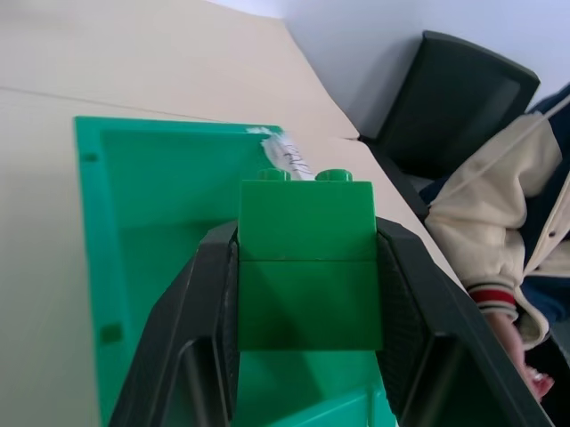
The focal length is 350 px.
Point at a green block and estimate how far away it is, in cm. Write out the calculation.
Pixel: (308, 258)
Edge pixels: (239, 220), (374, 220)
Apparent size = 374 - 239 = 135 px
Physical size ≈ 3.2 cm
Depth = focal length · physical size / apparent size = 350 · 3.2 / 135 = 8.3 cm
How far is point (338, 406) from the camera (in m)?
0.157
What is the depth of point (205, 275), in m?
0.068
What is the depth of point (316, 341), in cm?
7.6
